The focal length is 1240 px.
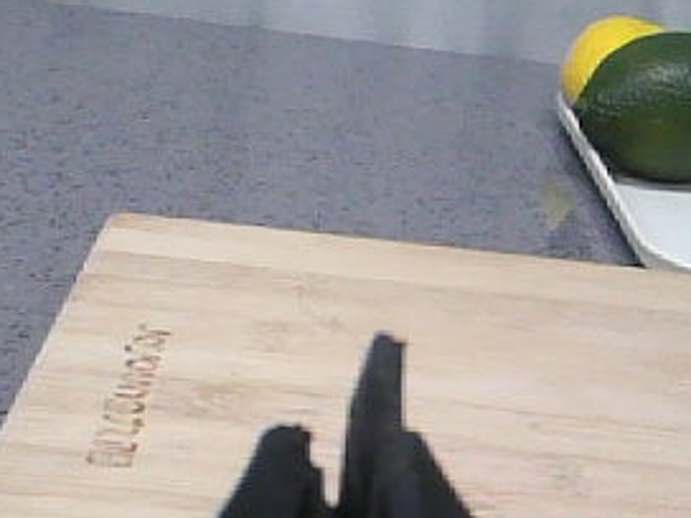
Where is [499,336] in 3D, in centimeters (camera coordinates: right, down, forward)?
(4.3, 2.2, 35.2)

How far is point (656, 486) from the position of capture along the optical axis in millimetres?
287

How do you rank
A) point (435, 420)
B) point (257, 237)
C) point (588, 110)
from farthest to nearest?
point (588, 110)
point (257, 237)
point (435, 420)

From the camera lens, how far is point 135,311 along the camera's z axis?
0.339 m

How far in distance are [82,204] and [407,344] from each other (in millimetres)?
167

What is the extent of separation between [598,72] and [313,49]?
0.233 m

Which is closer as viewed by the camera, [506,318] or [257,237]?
[506,318]

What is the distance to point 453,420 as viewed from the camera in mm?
304

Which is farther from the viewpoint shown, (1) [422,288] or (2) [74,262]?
(2) [74,262]

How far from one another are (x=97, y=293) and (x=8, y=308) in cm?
3.8

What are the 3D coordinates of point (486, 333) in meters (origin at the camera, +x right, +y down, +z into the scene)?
(0.040, 0.021, 0.352)

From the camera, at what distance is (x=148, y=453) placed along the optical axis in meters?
0.274

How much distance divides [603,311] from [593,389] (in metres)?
0.054

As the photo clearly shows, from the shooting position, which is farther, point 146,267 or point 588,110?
point 588,110

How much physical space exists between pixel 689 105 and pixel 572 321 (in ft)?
0.637

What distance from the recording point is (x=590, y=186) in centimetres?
55.3

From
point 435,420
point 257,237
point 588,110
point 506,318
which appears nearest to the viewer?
point 435,420

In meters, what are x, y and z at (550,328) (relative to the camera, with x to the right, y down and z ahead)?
(0.059, 0.020, 0.361)

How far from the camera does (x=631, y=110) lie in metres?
0.533

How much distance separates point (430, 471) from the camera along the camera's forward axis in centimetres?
11.0

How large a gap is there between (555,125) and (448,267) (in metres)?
0.270

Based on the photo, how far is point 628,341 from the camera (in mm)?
360

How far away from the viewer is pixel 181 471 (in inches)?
10.58
